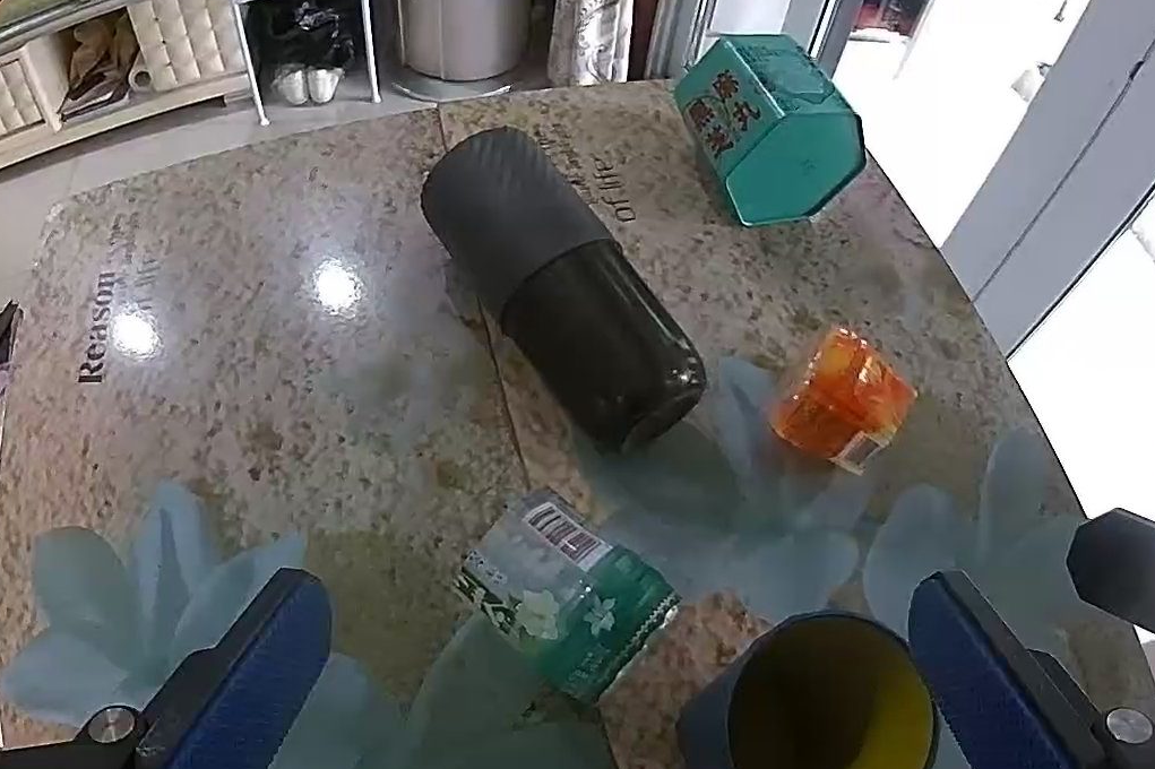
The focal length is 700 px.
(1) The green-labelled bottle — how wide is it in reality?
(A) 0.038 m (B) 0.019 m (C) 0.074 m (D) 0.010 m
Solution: (C) 0.074 m
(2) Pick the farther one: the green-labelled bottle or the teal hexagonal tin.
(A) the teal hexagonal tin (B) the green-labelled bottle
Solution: (A) the teal hexagonal tin
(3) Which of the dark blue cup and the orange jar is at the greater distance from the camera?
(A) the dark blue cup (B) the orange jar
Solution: (B) the orange jar
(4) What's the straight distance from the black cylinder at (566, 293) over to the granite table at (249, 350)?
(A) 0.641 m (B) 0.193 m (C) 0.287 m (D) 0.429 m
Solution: (B) 0.193 m
